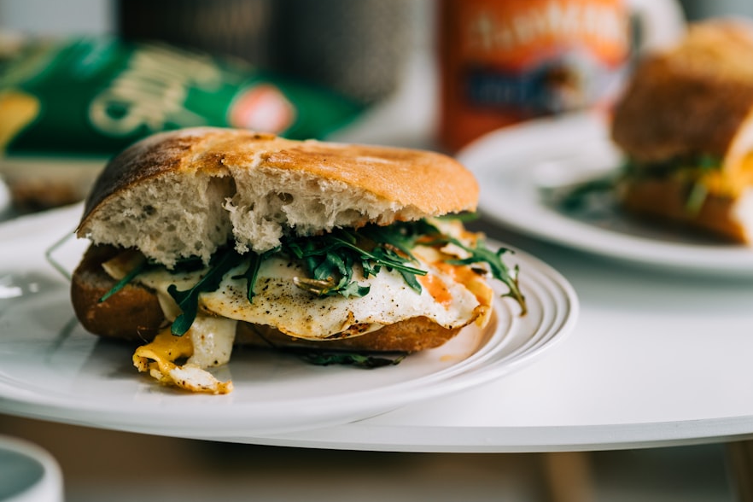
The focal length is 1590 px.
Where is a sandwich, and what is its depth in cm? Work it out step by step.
Location: (279, 250)
Endpoints: (84, 253), (504, 250)
Span in pixels = √((504 - 84)² + (253 - 250)²) = 420 px
True span ≈ 13.1 cm
Depth = focal length · true span / span in pixels = 1590 · 13.1 / 420 = 49.6 cm
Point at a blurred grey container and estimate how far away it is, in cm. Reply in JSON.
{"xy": [197, 0], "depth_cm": 88.3}
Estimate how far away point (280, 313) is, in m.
0.49
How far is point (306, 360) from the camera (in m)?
0.50
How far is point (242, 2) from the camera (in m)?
0.90
